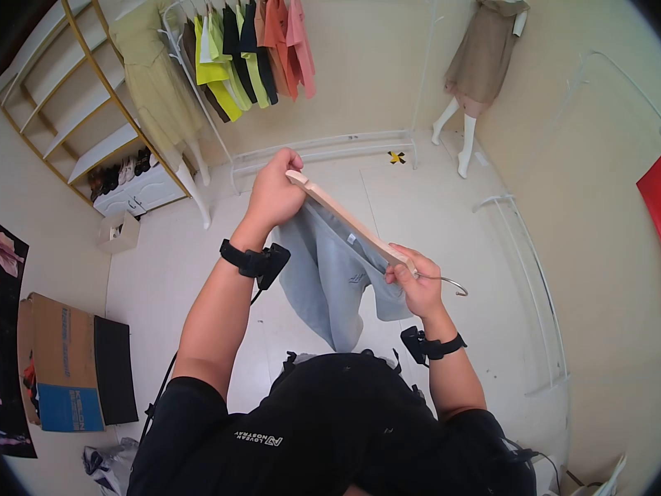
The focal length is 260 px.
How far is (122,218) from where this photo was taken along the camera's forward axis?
160.7cm

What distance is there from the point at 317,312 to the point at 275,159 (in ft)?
1.423

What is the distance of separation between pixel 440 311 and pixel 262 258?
27.4cm

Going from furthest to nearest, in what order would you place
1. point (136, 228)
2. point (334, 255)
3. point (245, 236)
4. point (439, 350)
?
1. point (136, 228)
2. point (334, 255)
3. point (439, 350)
4. point (245, 236)

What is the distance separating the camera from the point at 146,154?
1.512m

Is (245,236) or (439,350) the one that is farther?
(439,350)

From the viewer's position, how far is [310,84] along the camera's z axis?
111.7 cm

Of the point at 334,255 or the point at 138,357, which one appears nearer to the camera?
the point at 334,255

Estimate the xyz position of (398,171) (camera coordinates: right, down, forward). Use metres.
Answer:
(0.502, -0.571, 1.790)

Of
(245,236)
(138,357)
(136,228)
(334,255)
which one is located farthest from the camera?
(136,228)

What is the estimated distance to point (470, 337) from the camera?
1368 millimetres

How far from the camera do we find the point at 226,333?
0.306m

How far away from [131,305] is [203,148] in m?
1.321

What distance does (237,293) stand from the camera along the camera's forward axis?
0.319 meters

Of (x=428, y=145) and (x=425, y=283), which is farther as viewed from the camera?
(x=428, y=145)

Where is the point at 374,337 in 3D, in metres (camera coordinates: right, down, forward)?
(0.234, 0.480, 1.299)

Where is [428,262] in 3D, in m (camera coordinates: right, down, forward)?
(0.141, 0.020, 0.349)

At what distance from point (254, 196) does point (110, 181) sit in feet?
6.857

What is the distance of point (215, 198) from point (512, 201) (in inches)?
90.00

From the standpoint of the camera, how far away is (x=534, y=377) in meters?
1.034

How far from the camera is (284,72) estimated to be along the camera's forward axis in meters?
1.023

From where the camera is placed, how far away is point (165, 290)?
1546 millimetres

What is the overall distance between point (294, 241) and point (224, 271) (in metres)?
0.163
